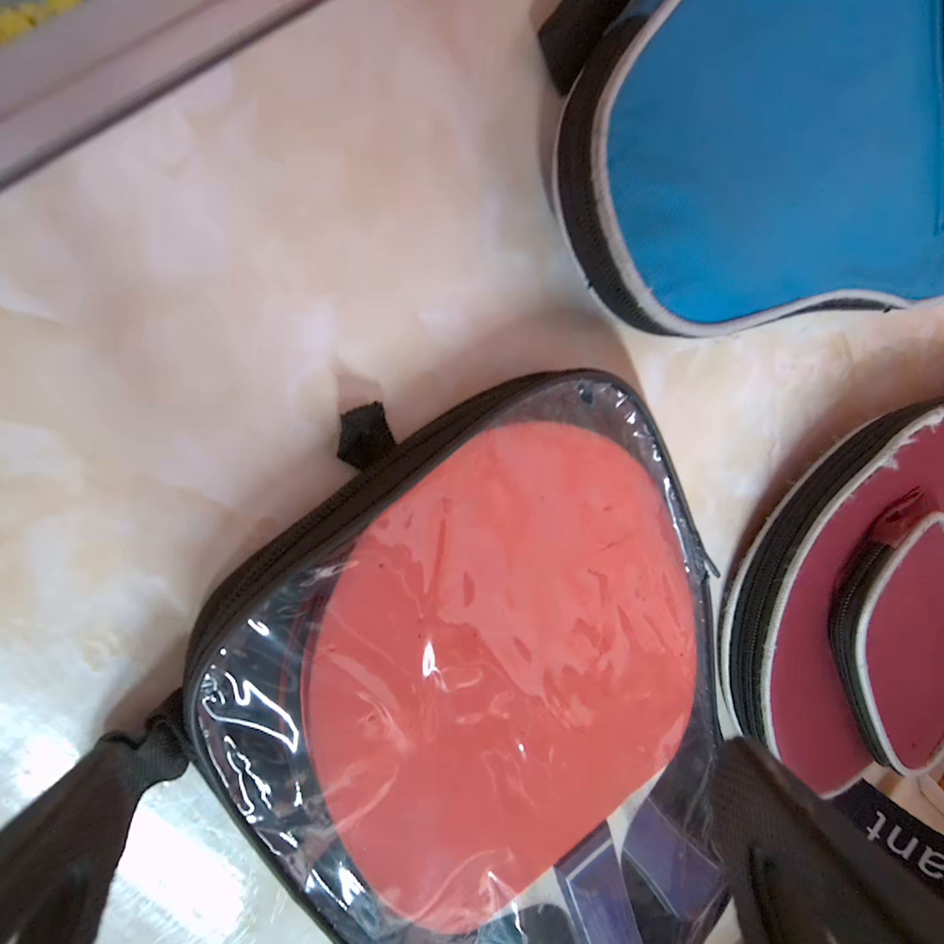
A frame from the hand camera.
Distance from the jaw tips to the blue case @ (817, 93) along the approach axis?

6.1 in.

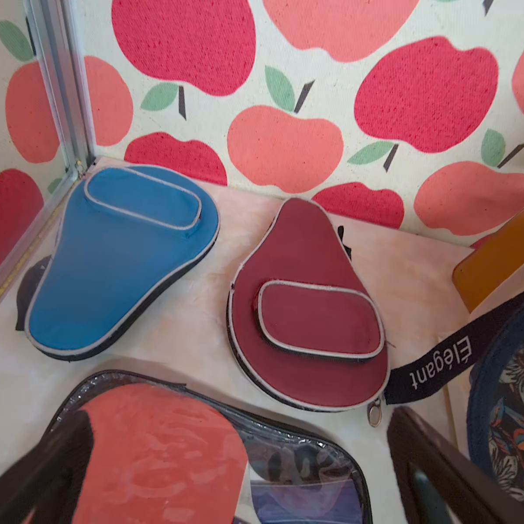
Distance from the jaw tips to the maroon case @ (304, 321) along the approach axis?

7.6 in.

